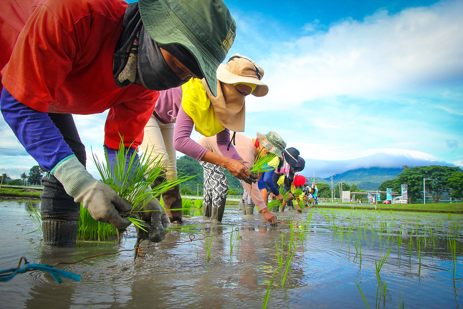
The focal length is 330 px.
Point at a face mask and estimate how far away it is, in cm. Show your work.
Pixel: (154, 66)
Opposite edges: (140, 31), (166, 88)
Apparent span = √((166 - 140)² + (88 - 31)²) = 63 px
Actual span ≈ 15.9 cm
Distance from the camera = focal length × actual span / apparent span = 330 × 15.9 / 63 = 83.3 cm
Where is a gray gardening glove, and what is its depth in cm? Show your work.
Pixel: (92, 193)
Opposite edges: (58, 164), (129, 225)
Apparent span = √((129 - 58)² + (225 - 164)²) = 94 px
Actual span ≈ 21.0 cm
Distance from the camera = focal length × actual span / apparent span = 330 × 21.0 / 94 = 73.7 cm
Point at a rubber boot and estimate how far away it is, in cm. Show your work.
Pixel: (58, 214)
Opposite edges: (51, 175), (64, 246)
Apparent span = √((64 - 51)² + (246 - 175)²) = 72 px
Actual span ≈ 22.8 cm
Distance from the camera = focal length × actual span / apparent span = 330 × 22.8 / 72 = 104.5 cm
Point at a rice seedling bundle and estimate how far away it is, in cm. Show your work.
Pixel: (93, 228)
Opposite edges: (79, 221), (115, 235)
Apparent span = √((115 - 79)² + (235 - 221)²) = 39 px
Actual span ≈ 15.1 cm
Distance from the camera = focal length × actual span / apparent span = 330 × 15.1 / 39 = 127.8 cm
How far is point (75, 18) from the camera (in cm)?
77.9
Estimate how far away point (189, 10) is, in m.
0.811
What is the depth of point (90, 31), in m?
0.829
